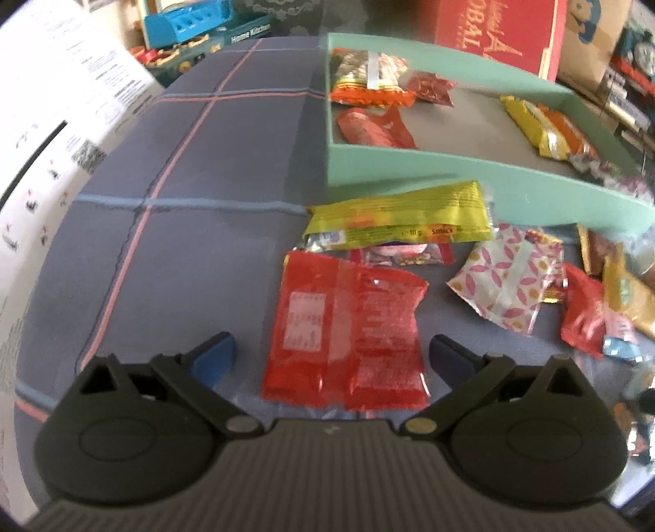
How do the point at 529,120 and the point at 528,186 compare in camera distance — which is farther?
the point at 529,120

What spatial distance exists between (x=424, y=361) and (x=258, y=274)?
10.6cm

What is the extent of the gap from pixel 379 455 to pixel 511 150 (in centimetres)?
31.9

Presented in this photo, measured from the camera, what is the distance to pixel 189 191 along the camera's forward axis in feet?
0.690

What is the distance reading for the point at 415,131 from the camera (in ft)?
0.853

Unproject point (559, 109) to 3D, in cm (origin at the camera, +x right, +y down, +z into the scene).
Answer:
(35.0, -23.5, 32.3)

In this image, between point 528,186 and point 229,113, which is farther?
point 229,113

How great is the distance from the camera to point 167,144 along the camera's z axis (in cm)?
24.3

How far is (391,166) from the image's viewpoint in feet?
0.554

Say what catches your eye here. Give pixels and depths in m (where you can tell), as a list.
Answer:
- flat red packet (348,331): 0.143 m
- pink patterned packet (507,282): 0.166 m
- red carton (499,37): 0.441 m
- mint green box (450,172): 0.171 m
- white printed sheet (49,135)
- yellow-green packet (401,217): 0.162 m

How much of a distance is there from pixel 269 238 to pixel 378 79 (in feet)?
0.609

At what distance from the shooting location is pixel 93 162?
0.274m

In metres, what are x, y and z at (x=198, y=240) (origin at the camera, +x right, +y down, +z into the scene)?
(-0.087, -0.015, 0.188)

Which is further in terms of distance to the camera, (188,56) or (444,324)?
(188,56)

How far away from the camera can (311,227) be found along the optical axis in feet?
0.566

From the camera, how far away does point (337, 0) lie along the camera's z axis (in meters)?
0.646

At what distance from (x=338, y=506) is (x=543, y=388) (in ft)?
0.206

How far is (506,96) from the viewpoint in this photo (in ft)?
1.015
